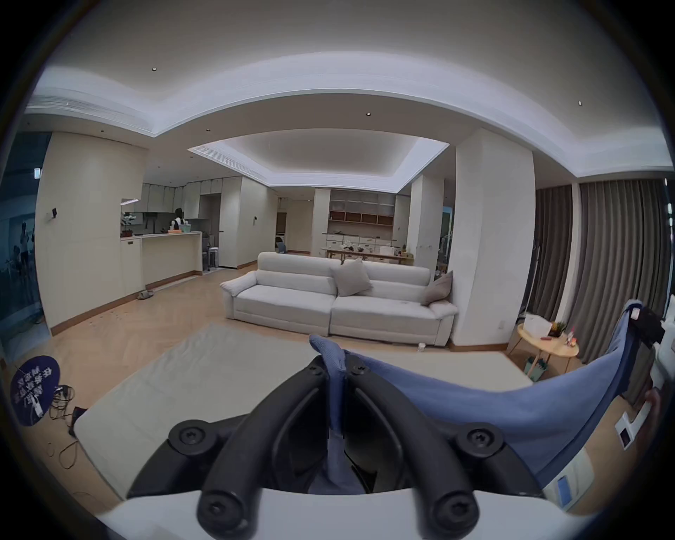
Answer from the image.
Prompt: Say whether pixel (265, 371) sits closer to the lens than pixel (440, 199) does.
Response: yes

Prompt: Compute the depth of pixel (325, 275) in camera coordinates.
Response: 2.52 m.

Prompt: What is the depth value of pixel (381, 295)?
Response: 2.39 m.

